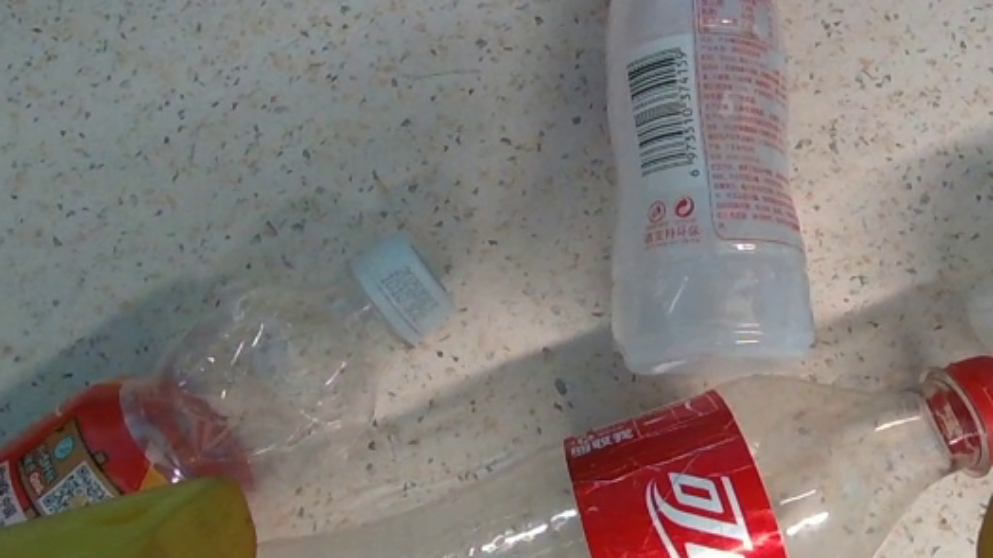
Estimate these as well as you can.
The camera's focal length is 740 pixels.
Can you tell me if the white bottle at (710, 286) is right or left of the red cap at (992, 386) in this shot?

left

If the red cap at (992, 386) is your reference, is the white bottle up or down in this image?

up

